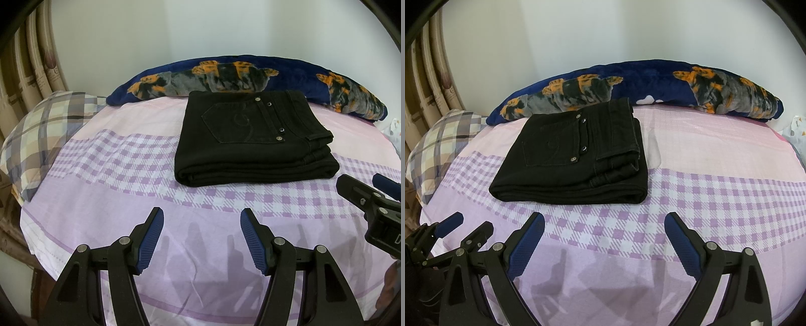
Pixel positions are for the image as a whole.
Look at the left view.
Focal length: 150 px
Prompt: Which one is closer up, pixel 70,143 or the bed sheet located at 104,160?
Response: That's the bed sheet located at 104,160.

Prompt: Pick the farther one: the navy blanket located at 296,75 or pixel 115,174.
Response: The navy blanket located at 296,75 is the more distant one.

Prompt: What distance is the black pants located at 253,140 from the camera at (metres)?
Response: About 0.224 m.

